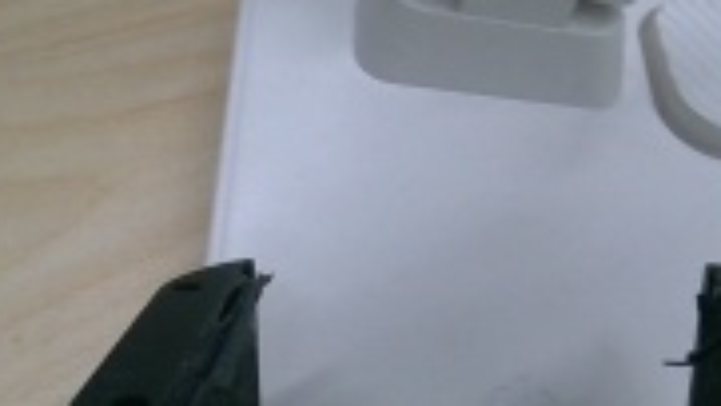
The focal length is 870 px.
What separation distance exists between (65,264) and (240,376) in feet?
0.201

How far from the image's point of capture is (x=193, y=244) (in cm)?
14.0

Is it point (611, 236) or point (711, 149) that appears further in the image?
point (711, 149)

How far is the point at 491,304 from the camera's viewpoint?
0.377 ft

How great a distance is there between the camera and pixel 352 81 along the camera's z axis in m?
0.148

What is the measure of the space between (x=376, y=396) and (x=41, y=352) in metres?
0.052

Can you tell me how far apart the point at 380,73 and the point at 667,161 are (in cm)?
5.1

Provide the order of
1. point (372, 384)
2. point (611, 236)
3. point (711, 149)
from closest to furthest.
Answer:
1. point (372, 384)
2. point (611, 236)
3. point (711, 149)

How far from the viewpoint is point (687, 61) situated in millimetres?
160

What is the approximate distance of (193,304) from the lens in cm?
8.3

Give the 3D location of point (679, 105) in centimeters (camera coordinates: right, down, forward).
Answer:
(5.7, -1.7, 15.2)

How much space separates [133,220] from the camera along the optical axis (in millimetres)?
142

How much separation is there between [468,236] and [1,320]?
0.226ft

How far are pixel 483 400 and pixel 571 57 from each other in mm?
68

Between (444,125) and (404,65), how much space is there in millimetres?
13

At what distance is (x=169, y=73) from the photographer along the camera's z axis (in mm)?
164

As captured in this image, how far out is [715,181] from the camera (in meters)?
0.146

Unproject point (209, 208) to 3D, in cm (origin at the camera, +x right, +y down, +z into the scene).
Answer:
(-2.5, 0.1, 14.5)

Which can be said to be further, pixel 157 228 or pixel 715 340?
pixel 157 228

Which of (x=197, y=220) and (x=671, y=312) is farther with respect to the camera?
(x=197, y=220)

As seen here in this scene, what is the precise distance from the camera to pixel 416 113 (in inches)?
5.68

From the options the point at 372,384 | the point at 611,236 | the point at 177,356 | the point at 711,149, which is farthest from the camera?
the point at 711,149

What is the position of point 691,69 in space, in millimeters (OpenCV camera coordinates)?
(61, -24, 159)
